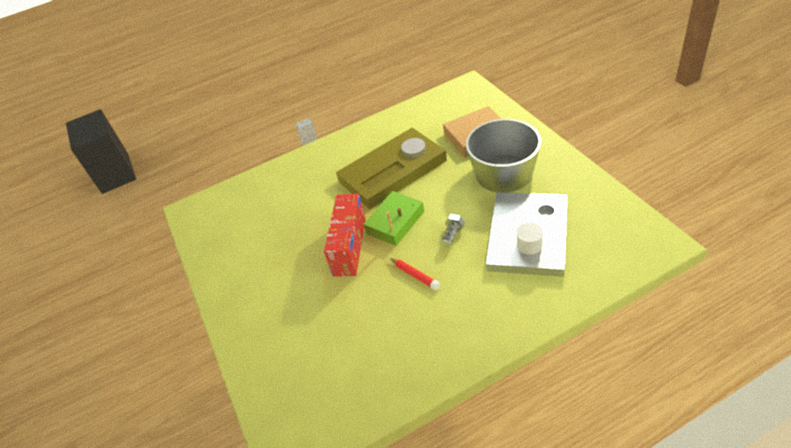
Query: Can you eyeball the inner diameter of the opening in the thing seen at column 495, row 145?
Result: 5.1 inches
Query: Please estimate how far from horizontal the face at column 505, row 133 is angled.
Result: 81°
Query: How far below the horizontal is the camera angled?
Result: 46°
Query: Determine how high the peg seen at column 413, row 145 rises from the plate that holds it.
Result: 0.5 inches
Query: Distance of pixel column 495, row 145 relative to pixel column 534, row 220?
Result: 8.4 inches
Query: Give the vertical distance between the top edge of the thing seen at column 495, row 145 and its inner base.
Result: 3.0 inches
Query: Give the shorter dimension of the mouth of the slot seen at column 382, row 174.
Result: 1.0 inches
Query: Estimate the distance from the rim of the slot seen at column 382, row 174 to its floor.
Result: 0.2 inches
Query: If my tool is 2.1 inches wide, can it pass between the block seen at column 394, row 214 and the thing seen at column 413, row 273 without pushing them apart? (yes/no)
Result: no
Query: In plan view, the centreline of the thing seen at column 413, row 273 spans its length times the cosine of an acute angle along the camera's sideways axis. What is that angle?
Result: 42°
